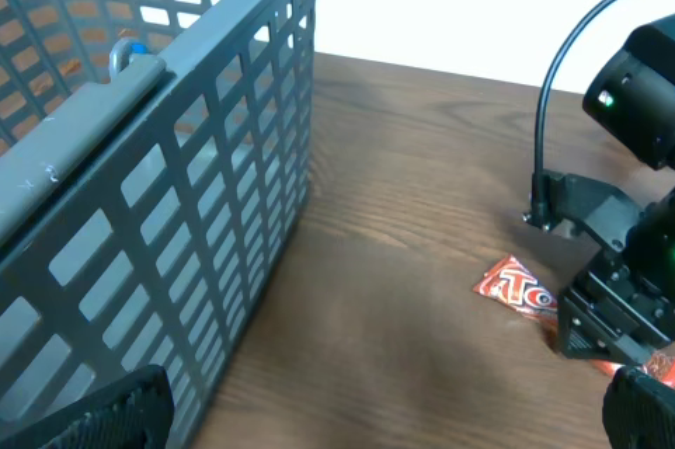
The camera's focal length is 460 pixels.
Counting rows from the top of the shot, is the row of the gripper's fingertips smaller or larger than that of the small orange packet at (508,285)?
larger

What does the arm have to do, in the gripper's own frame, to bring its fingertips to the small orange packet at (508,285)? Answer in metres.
0.114 metres to the right, 0.158 metres down, 0.284 metres forward

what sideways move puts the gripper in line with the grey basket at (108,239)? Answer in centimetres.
9.3 centimetres to the left

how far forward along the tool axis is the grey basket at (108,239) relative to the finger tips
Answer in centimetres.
6.6 centimetres

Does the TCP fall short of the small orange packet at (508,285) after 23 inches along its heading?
no

